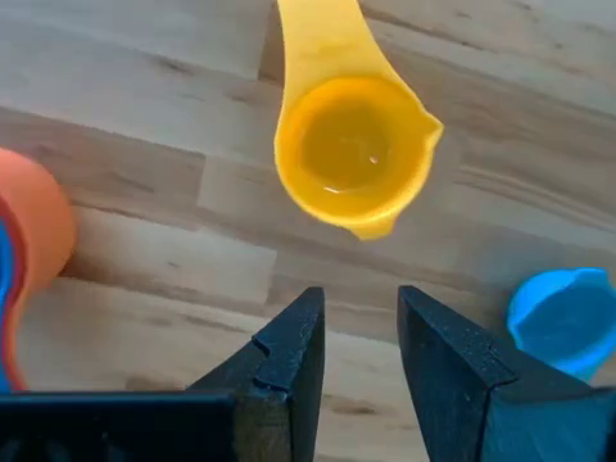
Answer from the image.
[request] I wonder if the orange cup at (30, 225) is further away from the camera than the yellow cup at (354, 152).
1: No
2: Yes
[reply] 1
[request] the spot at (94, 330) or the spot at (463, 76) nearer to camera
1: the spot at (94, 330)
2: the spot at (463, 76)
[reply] 2
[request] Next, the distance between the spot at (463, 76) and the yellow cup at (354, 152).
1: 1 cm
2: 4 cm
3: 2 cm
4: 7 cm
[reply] 4
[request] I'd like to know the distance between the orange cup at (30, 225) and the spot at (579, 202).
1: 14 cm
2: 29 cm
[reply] 2
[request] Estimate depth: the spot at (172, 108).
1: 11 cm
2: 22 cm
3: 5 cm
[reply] 2
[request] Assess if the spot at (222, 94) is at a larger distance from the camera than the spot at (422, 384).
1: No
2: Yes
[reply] 2
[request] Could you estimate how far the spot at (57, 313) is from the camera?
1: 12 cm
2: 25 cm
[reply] 2
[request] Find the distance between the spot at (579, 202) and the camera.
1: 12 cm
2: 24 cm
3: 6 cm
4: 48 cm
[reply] 2
